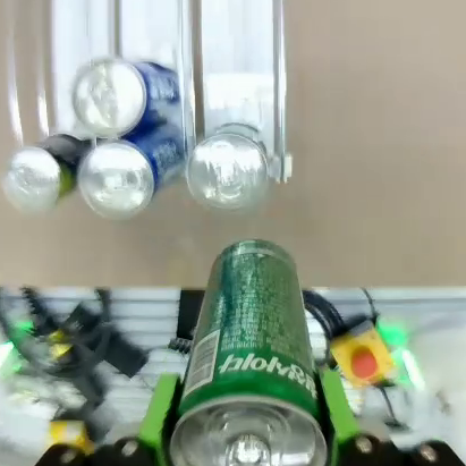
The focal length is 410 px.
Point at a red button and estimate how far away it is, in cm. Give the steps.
Pixel: (364, 364)
Opposite edges: (364, 348), (364, 378)
Size in the image = 378 - 348 = 30 px
True size ~ 4.2 cm
Depth = focal length * true size / size in the image = 410 * 4.2 / 30 = 57.4 cm
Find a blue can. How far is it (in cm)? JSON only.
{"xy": [123, 174], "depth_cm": 25.1}
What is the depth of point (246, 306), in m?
0.15
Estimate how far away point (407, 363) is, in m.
0.61
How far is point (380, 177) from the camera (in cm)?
39.1
